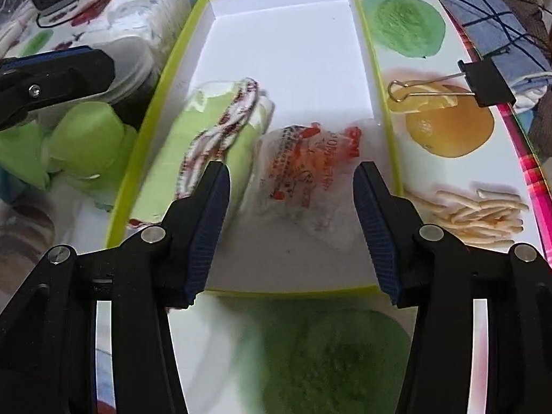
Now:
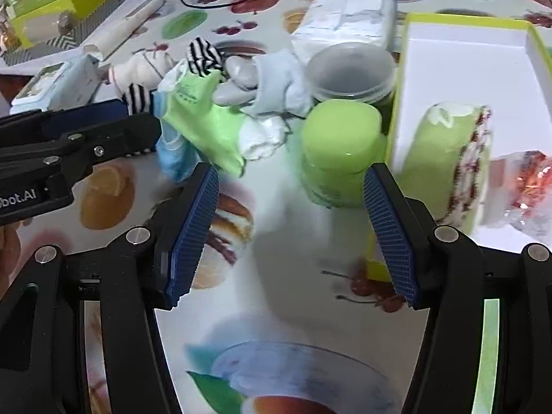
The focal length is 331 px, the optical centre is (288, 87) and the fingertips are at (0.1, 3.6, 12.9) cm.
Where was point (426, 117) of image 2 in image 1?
[186, 103]
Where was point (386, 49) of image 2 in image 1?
[156, 37]
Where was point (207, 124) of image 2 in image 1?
[19, 147]
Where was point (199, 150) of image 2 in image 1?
[11, 173]
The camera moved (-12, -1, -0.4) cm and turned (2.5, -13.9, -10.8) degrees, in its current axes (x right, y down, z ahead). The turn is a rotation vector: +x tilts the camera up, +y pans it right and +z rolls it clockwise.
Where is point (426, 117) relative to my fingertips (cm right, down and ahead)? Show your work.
In image 1: (186, 103)
Lens distortion: too large to triangulate
Depth ~ 23.0 cm
Right of the camera ~ 10.3 cm
Down from the camera ~ 2.2 cm
Offset = (right, down, depth) - fingertips = (10.3, 2.2, 23.0) - (0.1, 3.6, 12.9) = (10.2, -1.4, 10.1) cm
Between the fingers? no
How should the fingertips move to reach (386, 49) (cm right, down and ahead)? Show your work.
In image 1: (156, 37)
Lens distortion: too large to triangulate
Depth ~ 27.6 cm
Right of the camera ~ 8.5 cm
Down from the camera ~ -3.3 cm
Offset = (right, down, depth) - fingertips = (8.5, -3.3, 27.6) - (0.1, 3.6, 12.9) = (8.4, -6.9, 14.7) cm
Between the fingers? no
